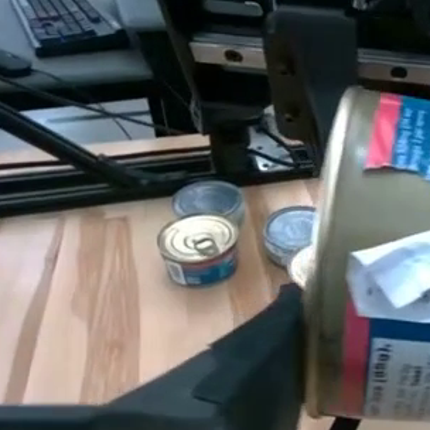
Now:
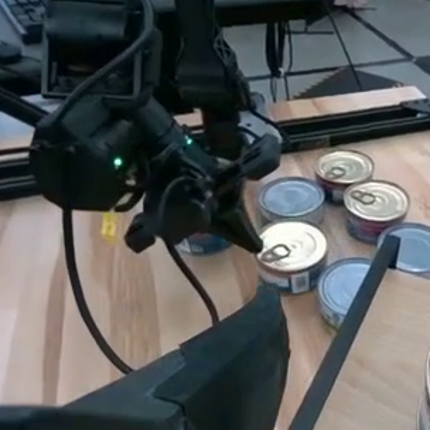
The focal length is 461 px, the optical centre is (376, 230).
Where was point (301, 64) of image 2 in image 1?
hidden
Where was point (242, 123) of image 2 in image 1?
[252, 146]
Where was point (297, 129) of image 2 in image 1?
[311, 154]
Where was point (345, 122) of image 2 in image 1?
hidden
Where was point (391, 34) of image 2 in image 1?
hidden
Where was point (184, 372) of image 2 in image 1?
on the gripper
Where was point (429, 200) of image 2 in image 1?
out of view
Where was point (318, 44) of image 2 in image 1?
hidden
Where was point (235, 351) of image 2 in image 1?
on the gripper
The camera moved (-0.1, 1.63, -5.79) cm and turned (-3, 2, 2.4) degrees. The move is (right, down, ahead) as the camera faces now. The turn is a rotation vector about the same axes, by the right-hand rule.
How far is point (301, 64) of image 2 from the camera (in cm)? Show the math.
Same point in image 1: hidden, so can't triangulate
Depth ≈ 324.3 cm
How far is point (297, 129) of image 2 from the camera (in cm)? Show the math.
Same point in image 1: (311, 154)
Lens distortion: small
Corrected for the turn = (311, 154) rotated by (3, -2, -2.4) degrees = (290, 132)
Disparity in x = 290 − 297 = -7 px, too small to triangulate
Depth ≈ 77.2 cm
